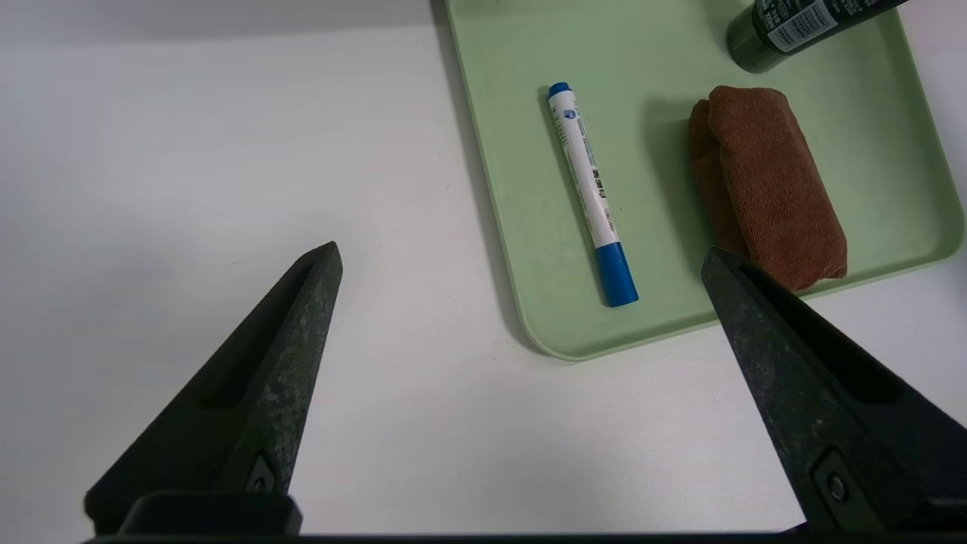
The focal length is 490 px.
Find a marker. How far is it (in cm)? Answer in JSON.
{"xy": [616, 274], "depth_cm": 29.4}
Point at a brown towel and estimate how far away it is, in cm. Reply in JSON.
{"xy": [770, 212], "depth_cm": 28.3}
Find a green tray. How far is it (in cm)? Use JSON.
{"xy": [636, 51], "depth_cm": 34.1}
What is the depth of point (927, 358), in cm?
36.5
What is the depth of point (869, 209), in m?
0.37
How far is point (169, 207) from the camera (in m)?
0.25
